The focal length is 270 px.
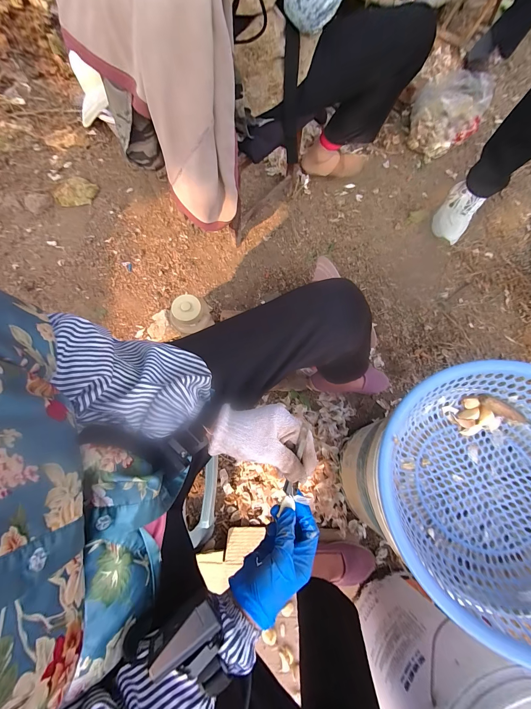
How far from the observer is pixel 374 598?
616 mm

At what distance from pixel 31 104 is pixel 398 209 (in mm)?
1458

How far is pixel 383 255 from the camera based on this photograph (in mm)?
956

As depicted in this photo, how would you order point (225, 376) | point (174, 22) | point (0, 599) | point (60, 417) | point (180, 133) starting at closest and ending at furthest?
point (0, 599), point (60, 417), point (225, 376), point (174, 22), point (180, 133)

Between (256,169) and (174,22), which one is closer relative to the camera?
(174,22)

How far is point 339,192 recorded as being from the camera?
1029 millimetres

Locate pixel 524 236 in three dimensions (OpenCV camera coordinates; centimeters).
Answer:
(94.0, -42.9, 99.6)

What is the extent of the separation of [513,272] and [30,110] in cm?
189.0

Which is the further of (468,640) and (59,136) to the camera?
(59,136)

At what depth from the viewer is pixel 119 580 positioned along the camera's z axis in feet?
0.856

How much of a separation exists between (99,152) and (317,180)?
81.6 centimetres

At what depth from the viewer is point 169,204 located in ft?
3.175

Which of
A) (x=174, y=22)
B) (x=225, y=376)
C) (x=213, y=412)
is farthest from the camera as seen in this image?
(x=174, y=22)

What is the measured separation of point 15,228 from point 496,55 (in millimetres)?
2014

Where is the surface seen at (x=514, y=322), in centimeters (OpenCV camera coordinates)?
(81.0, -10.4, 89.3)

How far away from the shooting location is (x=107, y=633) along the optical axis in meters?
0.255

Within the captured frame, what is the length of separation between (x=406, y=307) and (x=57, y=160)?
135.8cm

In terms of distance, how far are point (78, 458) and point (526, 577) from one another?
2.002 feet

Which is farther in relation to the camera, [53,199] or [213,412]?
[53,199]

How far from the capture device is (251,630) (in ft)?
0.920

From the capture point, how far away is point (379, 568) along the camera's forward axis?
0.694 m

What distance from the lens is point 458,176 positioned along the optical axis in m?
1.043

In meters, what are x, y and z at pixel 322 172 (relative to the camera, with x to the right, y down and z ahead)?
(0.208, -0.667, 1.007)
